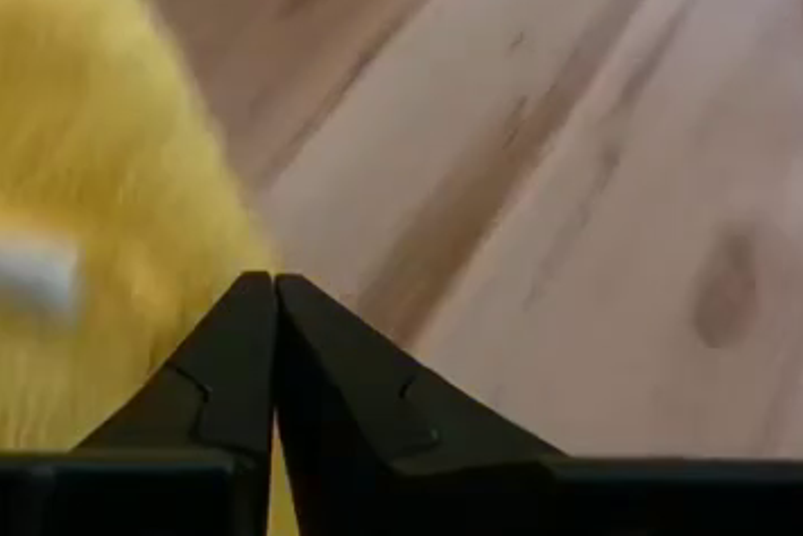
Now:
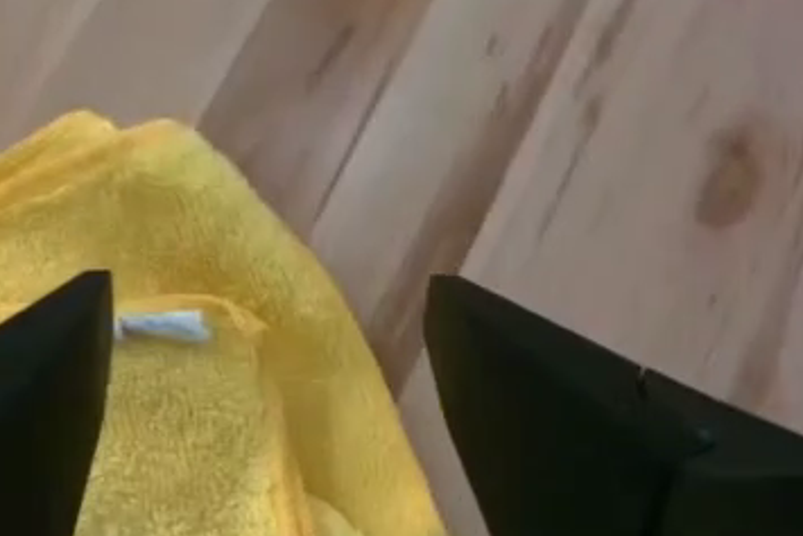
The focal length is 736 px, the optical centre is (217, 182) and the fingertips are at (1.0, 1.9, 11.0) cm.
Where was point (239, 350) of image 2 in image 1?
[121, 346]
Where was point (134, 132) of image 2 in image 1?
out of view
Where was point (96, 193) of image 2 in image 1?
out of view
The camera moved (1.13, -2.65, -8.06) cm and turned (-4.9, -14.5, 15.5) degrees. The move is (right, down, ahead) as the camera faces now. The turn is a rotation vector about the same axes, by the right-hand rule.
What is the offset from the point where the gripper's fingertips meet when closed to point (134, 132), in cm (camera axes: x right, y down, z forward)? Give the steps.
In image 1: out of view, so can't triangulate
Estimated depth ≈ 19.6 cm
Right of the camera = (x - centre x) · depth / focal length = (134 - 217) · 19.6 / 736 = -2.2 cm
Down from the camera = (y - centre y) · depth / focal length = (132 - 182) · 19.6 / 736 = -1.3 cm
Offset = (right, down, depth) - fingertips = (-2.2, -1.3, 19.6) - (1.0, 1.9, 11.0) = (-3.2, -3.2, 8.6) cm
Is that point where the fingertips would close? no
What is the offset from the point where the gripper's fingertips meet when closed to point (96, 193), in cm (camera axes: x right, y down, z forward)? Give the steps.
In image 1: out of view, so can't triangulate
Estimated depth ≈ 19.3 cm
Right of the camera = (x - centre x) · depth / focal length = (96 - 217) · 19.3 / 736 = -3.2 cm
Down from the camera = (y - centre y) · depth / focal length = (193 - 182) · 19.3 / 736 = 0.3 cm
Offset = (right, down, depth) - fingertips = (-3.2, 0.3, 19.3) - (1.0, 1.9, 11.0) = (-4.2, -1.6, 8.3) cm
Is that point where the fingertips would close? no
